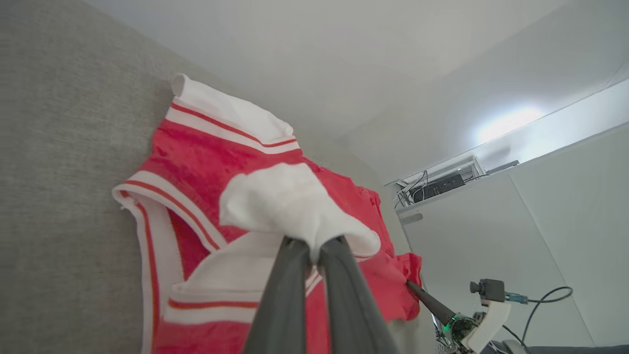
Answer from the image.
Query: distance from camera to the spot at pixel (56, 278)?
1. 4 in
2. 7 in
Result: 1
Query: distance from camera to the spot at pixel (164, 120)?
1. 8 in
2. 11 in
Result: 1
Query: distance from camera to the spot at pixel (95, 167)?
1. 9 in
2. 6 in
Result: 2
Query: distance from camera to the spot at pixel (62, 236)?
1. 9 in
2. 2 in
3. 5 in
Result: 3
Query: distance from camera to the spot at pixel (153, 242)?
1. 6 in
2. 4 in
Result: 1
